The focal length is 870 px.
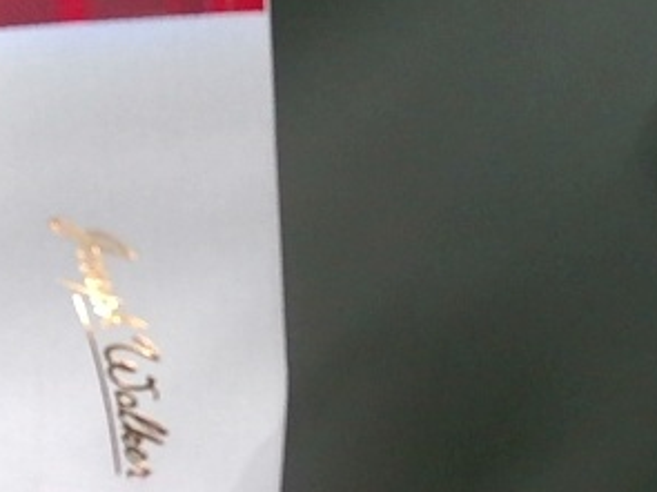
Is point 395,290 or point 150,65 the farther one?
point 395,290

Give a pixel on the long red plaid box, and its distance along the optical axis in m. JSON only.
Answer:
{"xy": [108, 328], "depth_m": 0.096}

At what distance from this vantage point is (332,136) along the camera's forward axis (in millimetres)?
527

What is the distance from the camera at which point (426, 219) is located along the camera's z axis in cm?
53.2

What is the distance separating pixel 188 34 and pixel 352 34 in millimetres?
447

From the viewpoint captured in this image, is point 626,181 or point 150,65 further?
point 626,181

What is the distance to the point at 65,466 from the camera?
96 millimetres

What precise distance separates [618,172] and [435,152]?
0.11 meters

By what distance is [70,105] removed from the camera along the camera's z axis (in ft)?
0.31

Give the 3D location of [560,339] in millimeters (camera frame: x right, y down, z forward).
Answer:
(140, 58, 540)

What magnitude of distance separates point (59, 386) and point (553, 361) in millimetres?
477

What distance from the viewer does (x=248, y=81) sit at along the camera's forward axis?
0.10 meters

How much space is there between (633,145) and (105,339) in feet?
1.66

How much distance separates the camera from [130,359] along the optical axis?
97 mm

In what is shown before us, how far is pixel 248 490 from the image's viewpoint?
100mm

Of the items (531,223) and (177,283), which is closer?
(177,283)

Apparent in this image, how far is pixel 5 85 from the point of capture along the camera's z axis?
0.09 m

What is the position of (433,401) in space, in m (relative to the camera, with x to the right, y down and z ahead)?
(0.063, 0.095, 0.526)
